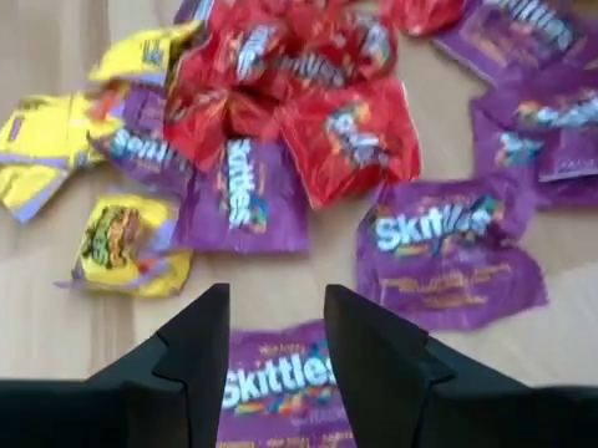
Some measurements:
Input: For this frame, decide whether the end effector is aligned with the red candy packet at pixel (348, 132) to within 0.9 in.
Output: Nope
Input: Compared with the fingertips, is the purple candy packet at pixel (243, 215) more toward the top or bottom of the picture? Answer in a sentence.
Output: The purple candy packet at pixel (243, 215) is closer to the top edge than the fingertips.
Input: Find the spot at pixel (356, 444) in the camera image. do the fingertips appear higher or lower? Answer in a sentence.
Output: In the camera image, the fingertips appear higher than the spot at pixel (356, 444).
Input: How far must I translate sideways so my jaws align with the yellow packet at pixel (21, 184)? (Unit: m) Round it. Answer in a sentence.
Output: The sideways correction needed to align the end effector with the yellow packet at pixel (21, 184) is 0.15 m left.
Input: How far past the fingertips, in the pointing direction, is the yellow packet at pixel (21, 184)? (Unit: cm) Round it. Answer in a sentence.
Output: For the fingertips to be even with the yellow packet at pixel (21, 184), the arm must advance 15 cm.
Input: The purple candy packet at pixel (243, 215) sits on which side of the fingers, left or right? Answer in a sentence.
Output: From the hand's current position, the purple candy packet at pixel (243, 215) is to the left.
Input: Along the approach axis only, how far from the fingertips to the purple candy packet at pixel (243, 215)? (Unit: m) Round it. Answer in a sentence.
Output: The purple candy packet at pixel (243, 215) lies ahead of the gripper tips, along the gripper axis, by 0.10 m.
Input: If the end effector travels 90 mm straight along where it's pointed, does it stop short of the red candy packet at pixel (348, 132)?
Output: Yep
